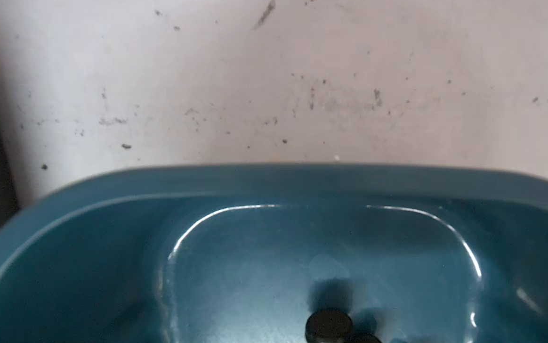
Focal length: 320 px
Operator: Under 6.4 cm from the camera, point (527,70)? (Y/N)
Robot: N.
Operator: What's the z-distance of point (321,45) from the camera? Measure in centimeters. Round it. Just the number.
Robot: 12
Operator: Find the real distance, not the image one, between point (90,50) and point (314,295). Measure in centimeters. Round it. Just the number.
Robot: 12
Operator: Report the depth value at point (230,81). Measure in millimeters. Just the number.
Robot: 130
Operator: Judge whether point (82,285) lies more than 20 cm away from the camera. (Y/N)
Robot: N.
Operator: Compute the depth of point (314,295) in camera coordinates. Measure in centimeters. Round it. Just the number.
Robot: 13
